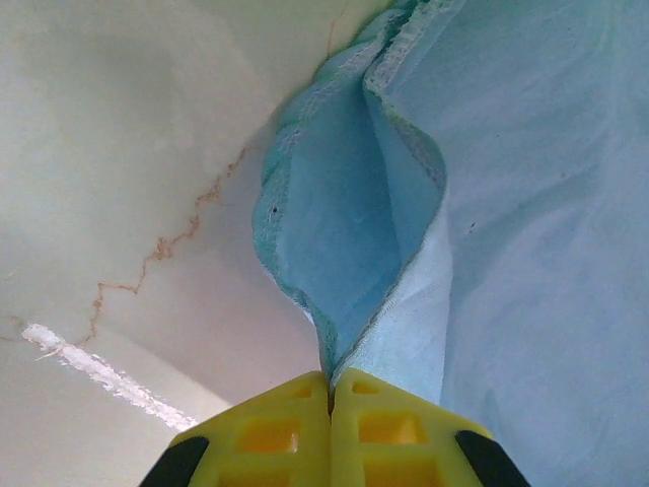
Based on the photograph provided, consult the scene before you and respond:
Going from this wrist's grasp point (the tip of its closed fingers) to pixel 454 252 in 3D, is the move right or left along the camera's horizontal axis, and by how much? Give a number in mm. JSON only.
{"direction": "right", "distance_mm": 55}

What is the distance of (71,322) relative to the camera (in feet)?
0.387

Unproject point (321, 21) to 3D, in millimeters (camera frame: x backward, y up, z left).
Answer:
(-121, 67, 1)

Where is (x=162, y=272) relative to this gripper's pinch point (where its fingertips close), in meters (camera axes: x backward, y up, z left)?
(-0.032, 0.026, 0.053)

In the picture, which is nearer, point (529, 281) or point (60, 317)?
point (60, 317)

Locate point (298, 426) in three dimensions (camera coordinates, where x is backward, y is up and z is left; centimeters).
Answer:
(-7.0, -3.3, 0.5)

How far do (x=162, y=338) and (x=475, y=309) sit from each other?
0.140 metres

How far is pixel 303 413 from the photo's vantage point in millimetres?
71

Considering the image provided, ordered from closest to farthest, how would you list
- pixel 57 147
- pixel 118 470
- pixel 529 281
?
pixel 57 147 → pixel 118 470 → pixel 529 281

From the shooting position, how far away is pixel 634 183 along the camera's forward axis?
0.219 m

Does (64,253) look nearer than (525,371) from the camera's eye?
Yes

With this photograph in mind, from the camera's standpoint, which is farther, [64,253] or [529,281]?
[529,281]

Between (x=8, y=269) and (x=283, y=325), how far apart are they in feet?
0.283

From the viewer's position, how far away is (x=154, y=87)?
0.353ft

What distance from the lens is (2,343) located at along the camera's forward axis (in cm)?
11.2

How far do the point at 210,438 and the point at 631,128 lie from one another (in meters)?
0.242

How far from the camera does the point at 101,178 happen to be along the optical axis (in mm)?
109

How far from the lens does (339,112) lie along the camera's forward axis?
132 mm

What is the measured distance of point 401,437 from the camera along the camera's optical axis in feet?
0.237

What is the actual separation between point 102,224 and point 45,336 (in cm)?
3.8

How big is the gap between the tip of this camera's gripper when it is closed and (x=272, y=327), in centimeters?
6.0

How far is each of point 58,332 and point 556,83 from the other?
21.3cm

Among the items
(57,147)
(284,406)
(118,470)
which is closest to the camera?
(284,406)

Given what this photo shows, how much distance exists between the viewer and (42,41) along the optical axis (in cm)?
9.4

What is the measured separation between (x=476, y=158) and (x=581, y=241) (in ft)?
0.322

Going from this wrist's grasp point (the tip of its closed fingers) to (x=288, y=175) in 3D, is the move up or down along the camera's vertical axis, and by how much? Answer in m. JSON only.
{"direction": "up", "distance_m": 0.057}

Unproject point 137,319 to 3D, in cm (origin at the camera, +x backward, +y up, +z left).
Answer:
(-12.6, -2.4, 6.0)
